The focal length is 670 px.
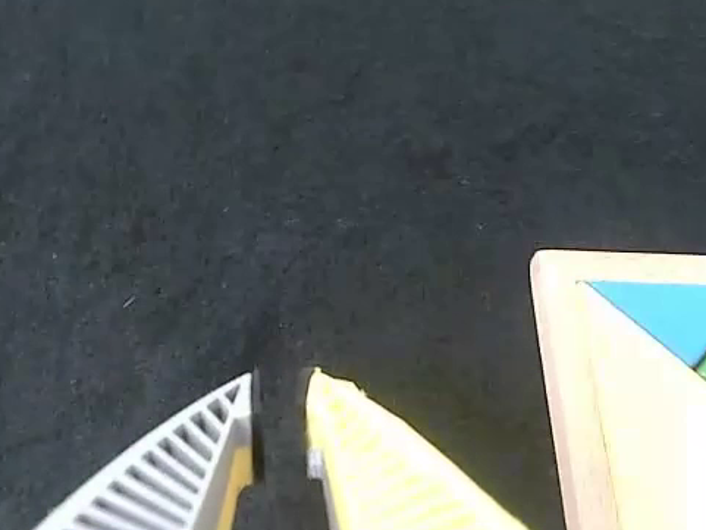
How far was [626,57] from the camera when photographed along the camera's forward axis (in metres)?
0.24

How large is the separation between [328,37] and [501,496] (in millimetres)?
160

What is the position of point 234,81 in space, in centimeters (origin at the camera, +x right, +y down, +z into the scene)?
(-4.0, -6.2, 22.5)

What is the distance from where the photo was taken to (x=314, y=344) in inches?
7.30

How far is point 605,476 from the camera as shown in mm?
174

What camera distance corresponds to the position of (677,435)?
18.1cm

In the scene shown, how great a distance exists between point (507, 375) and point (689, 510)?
5.3 cm

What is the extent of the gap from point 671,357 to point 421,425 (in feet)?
0.24

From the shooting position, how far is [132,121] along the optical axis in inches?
8.42

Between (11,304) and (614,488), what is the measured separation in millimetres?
168

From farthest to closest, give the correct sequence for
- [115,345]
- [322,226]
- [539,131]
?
[539,131] > [322,226] > [115,345]

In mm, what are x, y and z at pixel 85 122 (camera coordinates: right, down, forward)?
(-87, -46, 212)

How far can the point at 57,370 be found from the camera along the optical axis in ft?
0.57

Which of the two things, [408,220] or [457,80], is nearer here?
[408,220]

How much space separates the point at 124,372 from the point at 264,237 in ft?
0.18

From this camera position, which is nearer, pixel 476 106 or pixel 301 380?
pixel 301 380

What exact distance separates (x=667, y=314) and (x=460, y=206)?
0.215 feet

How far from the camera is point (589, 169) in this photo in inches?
8.73

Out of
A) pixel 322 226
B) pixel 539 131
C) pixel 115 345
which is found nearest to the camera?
pixel 115 345

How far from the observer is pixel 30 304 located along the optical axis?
18.2 cm

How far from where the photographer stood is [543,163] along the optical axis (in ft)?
0.72

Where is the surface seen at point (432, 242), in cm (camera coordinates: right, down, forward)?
(2.4, -0.7, 20.4)

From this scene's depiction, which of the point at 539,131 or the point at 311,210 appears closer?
the point at 311,210
